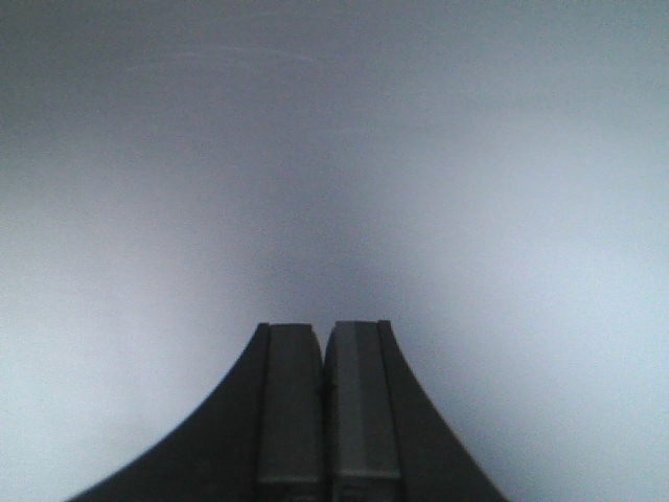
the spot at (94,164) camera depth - 0.237 m
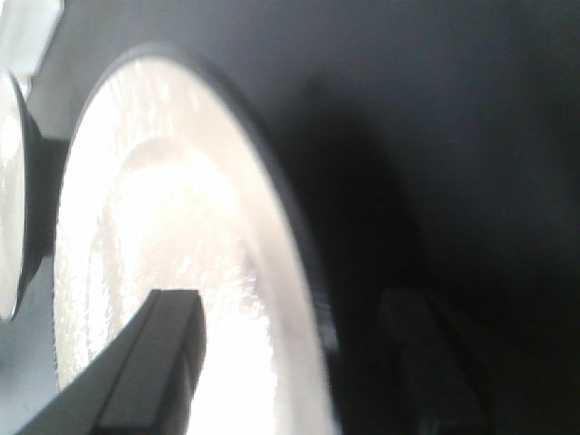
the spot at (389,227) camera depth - 0.130 m
